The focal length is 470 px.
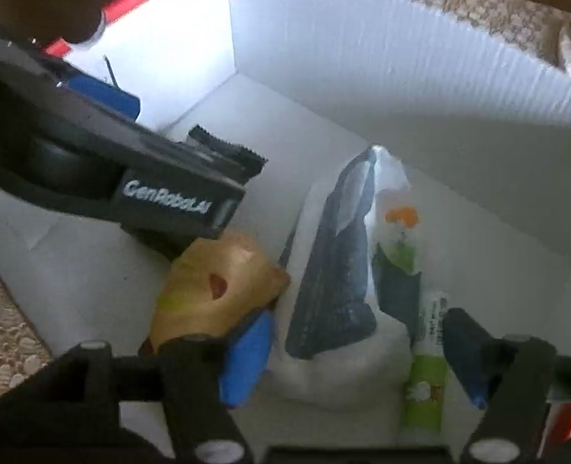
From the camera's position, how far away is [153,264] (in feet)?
0.854

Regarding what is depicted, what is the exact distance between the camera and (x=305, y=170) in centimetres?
28.8

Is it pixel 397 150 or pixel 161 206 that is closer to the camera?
pixel 161 206

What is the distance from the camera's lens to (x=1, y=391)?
226 millimetres

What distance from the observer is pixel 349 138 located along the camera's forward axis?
0.976ft

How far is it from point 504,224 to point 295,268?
0.131 meters

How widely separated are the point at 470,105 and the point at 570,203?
0.245ft

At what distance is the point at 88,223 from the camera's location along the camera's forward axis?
0.277m

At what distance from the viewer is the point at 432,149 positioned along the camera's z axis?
25.9cm

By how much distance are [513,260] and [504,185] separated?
0.044 m

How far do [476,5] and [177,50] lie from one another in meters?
0.289

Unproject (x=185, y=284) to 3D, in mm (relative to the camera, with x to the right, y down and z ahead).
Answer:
(-44, 23, 202)

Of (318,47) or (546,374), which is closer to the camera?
(546,374)

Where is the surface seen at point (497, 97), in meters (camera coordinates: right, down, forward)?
(0.101, -0.065, 0.203)

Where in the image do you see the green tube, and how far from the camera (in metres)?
[422,376], 0.198 metres

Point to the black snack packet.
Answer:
(224, 151)

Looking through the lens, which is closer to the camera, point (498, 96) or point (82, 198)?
point (82, 198)

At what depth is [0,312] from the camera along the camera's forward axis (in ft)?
0.828

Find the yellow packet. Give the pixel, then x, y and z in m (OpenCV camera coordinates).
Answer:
(219, 282), at (-0.029, 0.022, 0.201)

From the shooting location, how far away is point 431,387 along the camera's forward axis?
196mm
